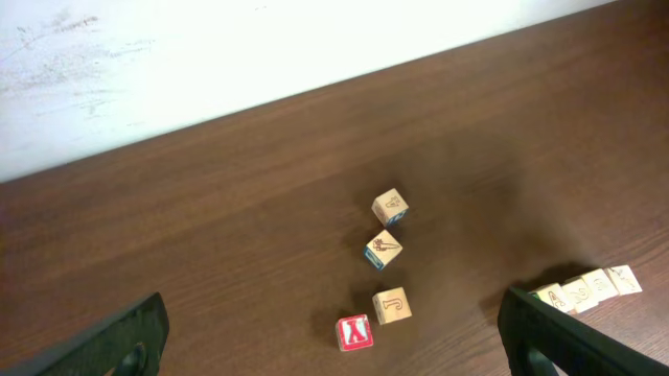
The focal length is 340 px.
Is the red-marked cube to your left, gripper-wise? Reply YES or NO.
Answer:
NO
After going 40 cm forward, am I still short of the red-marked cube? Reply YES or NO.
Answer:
NO
